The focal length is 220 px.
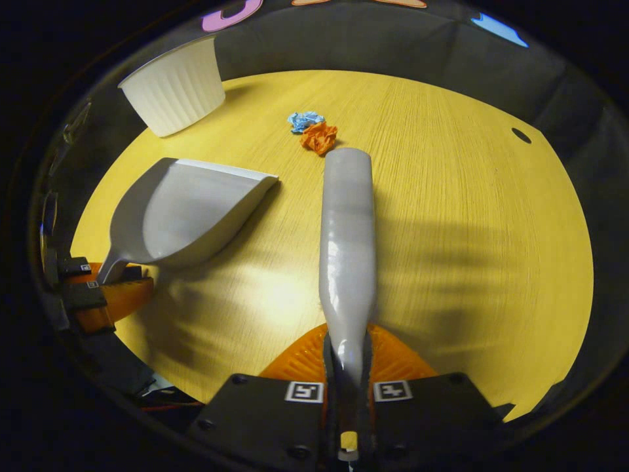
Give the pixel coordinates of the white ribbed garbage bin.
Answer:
(174, 86)

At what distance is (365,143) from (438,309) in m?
0.203

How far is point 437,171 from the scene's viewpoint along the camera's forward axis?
7.60 inches

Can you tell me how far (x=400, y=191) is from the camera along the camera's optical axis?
187 mm

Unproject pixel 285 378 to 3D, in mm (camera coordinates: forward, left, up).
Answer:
(74, 15, -70)

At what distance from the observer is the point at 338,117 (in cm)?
24.3

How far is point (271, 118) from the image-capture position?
0.855ft

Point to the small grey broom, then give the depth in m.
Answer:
(348, 229), 0.119 m

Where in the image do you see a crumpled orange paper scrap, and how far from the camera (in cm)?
[320, 137], 20.9 cm

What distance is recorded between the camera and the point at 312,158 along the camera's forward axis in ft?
0.703

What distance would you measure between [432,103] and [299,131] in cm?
23.4

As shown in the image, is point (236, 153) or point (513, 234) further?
point (236, 153)

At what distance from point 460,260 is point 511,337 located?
0.353ft

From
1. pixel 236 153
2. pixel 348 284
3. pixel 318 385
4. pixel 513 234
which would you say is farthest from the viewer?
pixel 236 153

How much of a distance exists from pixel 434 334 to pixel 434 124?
290 millimetres

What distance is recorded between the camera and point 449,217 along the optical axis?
17.0 cm

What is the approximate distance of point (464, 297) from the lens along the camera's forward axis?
0.141 meters

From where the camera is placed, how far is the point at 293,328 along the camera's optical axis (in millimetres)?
152

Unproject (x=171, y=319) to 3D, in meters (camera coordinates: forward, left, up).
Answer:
(0.170, 0.152, -0.090)
